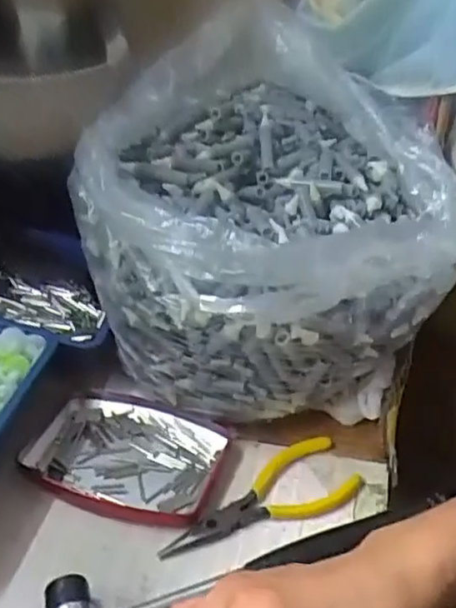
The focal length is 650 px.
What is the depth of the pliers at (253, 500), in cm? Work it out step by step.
Opposite edges: (159, 558), (358, 474)
True span across the view ≈ 13.1 cm
Span in the image = sqrt((358 - 159)^2 + (558 - 474)^2) = 216 px
Depth = focal length * true span / span in the image = 650 * 13.1 / 216 = 39.4 cm
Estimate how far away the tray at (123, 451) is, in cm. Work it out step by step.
Opposite edges: (27, 445), (204, 503)
True span across the view ≈ 11.9 cm
Span in the image = sqrt((204 - 27)^2 + (503 - 445)^2) = 186 px
Depth = focal length * true span / span in the image = 650 * 11.9 / 186 = 41.6 cm
